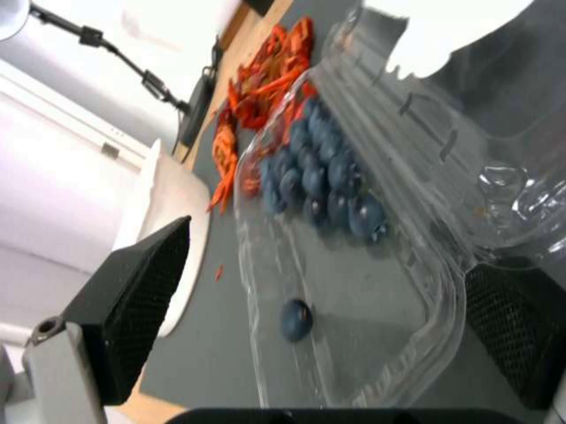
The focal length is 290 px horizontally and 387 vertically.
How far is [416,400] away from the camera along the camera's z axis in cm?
12.7

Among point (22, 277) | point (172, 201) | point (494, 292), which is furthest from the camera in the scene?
point (22, 277)

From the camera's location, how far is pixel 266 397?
20.4cm

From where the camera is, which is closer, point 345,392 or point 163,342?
point 345,392

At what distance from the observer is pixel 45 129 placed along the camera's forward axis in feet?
2.615

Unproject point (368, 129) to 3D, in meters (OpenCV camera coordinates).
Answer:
(0.056, -0.043, 0.192)

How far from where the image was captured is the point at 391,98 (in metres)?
0.190

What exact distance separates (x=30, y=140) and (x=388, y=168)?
3.299 feet

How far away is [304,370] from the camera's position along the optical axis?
0.607 feet

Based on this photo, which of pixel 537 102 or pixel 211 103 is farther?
pixel 211 103

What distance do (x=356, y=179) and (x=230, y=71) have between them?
50.4 centimetres

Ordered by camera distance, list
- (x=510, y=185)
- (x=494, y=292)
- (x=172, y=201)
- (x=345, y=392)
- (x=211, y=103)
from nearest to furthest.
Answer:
(x=494, y=292) < (x=510, y=185) < (x=345, y=392) < (x=172, y=201) < (x=211, y=103)

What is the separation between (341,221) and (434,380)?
80 millimetres

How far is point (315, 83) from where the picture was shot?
0.256 m

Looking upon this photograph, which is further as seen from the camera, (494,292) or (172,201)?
(172,201)

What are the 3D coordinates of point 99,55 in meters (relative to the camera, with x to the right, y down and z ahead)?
(-0.554, -0.360, 0.852)

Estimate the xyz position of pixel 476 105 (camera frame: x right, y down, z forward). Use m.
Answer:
(0.096, -0.041, 0.142)

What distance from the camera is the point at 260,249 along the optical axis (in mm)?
270

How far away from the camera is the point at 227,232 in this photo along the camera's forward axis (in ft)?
1.148

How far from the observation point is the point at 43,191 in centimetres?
86.8

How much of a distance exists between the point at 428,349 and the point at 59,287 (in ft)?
3.741

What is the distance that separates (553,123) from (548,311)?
0.076 metres

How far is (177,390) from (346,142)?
29.4 centimetres
